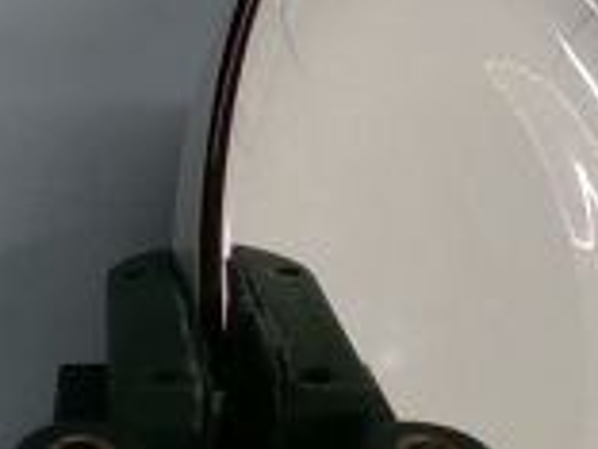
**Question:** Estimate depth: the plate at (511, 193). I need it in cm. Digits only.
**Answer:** 21

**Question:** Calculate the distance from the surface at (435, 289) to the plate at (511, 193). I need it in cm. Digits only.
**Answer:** 3

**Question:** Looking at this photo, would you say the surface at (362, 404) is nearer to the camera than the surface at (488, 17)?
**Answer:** Yes

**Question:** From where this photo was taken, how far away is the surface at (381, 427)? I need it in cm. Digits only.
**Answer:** 8

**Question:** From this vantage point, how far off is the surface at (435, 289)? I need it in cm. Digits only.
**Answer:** 20

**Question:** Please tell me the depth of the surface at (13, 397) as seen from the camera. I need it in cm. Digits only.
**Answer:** 12

